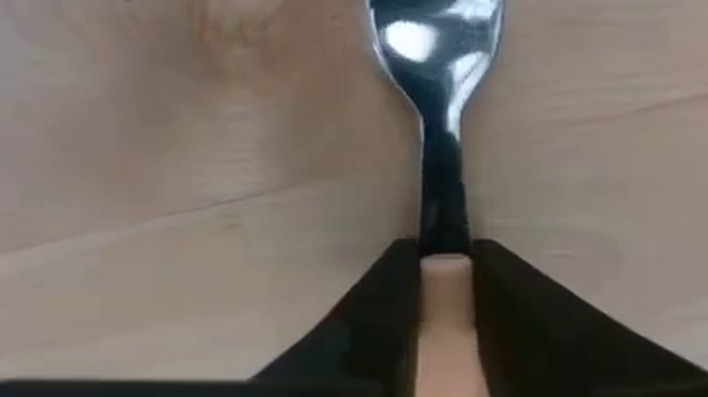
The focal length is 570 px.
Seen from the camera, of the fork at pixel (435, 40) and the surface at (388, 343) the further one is the fork at pixel (435, 40).
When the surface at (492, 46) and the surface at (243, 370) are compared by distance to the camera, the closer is the surface at (492, 46).
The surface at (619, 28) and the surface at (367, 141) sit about 2 inches from each other.
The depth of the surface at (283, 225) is 4 inches.
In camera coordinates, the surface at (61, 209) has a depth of 4 inches.
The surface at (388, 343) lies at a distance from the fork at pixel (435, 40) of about 2 inches.
